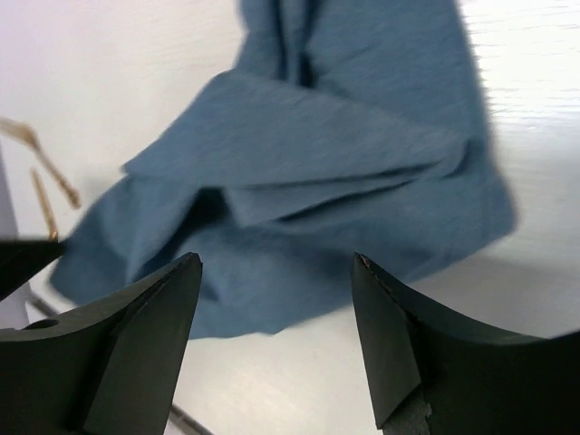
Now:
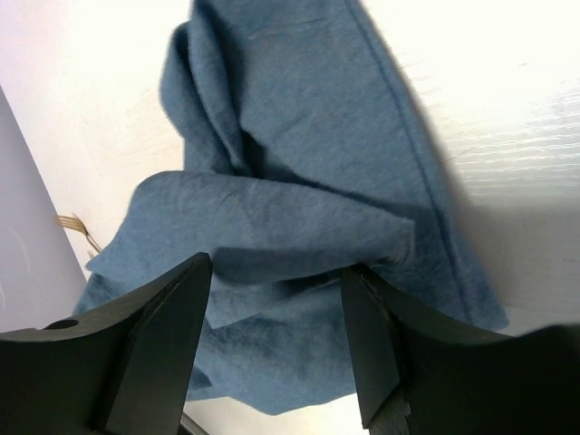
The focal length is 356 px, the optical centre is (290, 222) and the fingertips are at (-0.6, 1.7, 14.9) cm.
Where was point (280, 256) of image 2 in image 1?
[344, 156]
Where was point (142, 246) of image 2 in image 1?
[201, 137]
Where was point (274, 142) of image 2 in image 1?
[337, 66]
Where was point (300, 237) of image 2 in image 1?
[364, 142]
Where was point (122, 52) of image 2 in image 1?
out of view
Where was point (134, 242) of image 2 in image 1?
[191, 133]
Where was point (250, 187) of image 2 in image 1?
[320, 96]
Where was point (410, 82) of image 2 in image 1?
[467, 32]
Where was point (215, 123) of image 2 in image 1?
[289, 39]
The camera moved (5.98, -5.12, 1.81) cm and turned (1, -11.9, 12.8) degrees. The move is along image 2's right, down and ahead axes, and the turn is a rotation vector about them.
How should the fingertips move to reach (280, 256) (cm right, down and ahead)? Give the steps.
Same point in image 1: (344, 156)
Lens distortion: small
With the camera's turn undone = (344, 156) rotated by (-1, 11.9, -12.8) degrees = (406, 140)
Disparity in x = 406 - 280 = 126 px
Pixels from centre = 406 - 290 = 116 px
Depth = (focal length * move right - pixels from centre * move ahead) / disparity = (356 * 5.98 - 116 * 1.81) / 126 = (2128.88 - 209.96) / 126 = 1918.92 / 126 = 15.2 cm
Right of the camera = (x - centre x) * depth / focal length = (280 - 290) * 15.2 / 356 = -0.4 cm
Down from the camera = (y - centre y) * depth / focal length = (256 - 222) * 15.2 / 356 = 1.5 cm
From the fingertips = (right, down, depth) - fingertips = (-0.4, 1.5, 15.2) - (-0.6, 1.7, 14.9) = (0.2, -0.2, 0.3) cm
Between the fingers? yes
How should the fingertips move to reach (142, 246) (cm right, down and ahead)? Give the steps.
Same point in image 1: (201, 137)
Lens distortion: small
With the camera's turn undone = (201, 137) rotated by (-1, 11.9, -12.8) degrees = (261, 159)
Disparity in x = 261 - 142 = 119 px
Pixels from centre = 261 - 290 = -29 px
Depth = (focal length * move right - pixels from centre * move ahead) / disparity = (356 * 5.98 - (-29) * 1.81) / 119 = (2128.88 - (-52.49)) / 119 = 2181.37 / 119 = 18.3 cm
Right of the camera = (x - centre x) * depth / focal length = (142 - 290) * 18.3 / 356 = -7.6 cm
Down from the camera = (y - centre y) * depth / focal length = (246 - 222) * 18.3 / 356 = 1.2 cm
From the fingertips = (right, down, depth) - fingertips = (-7.6, 1.2, 18.3) - (-0.6, 1.7, 14.9) = (-7.0, -0.5, 3.4) cm
Between the fingers? no
